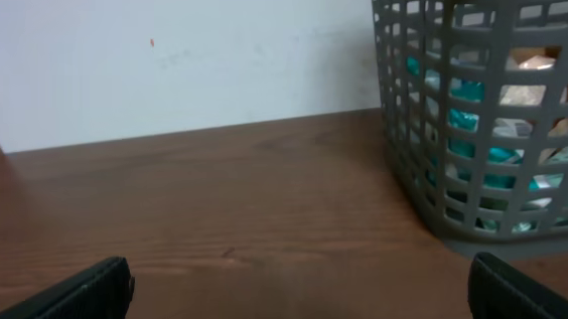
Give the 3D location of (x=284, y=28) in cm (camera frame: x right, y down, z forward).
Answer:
(0.1, -21.8, 54.4)

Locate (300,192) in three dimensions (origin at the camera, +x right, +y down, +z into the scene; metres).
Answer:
(0.021, 0.042, 0.416)

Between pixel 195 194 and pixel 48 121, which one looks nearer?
pixel 195 194

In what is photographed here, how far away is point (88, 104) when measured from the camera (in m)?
0.601

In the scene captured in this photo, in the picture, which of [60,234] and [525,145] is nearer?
[525,145]

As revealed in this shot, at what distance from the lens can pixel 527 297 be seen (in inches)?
2.46

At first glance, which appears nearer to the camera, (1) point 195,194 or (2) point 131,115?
(1) point 195,194

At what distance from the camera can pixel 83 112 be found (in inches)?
23.95

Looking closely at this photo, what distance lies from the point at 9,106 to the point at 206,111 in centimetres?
36.2

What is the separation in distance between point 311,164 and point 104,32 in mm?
408

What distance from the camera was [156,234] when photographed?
380mm

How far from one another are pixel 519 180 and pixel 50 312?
0.268m

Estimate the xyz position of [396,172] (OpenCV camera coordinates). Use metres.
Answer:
(0.143, 0.017, 0.416)

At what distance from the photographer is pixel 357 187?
410mm

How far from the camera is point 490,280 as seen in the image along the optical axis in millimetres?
72

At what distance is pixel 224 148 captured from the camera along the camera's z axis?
0.551m

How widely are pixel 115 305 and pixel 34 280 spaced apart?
0.348 m

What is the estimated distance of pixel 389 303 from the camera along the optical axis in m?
0.267

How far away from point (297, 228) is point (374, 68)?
1.170ft

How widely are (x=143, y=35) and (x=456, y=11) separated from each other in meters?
0.498

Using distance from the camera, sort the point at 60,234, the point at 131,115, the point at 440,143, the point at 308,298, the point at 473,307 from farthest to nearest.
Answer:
the point at 131,115 > the point at 60,234 > the point at 308,298 > the point at 440,143 > the point at 473,307

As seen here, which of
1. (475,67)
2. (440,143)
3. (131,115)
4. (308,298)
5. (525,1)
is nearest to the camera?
(525,1)

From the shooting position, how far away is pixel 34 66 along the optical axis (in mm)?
564
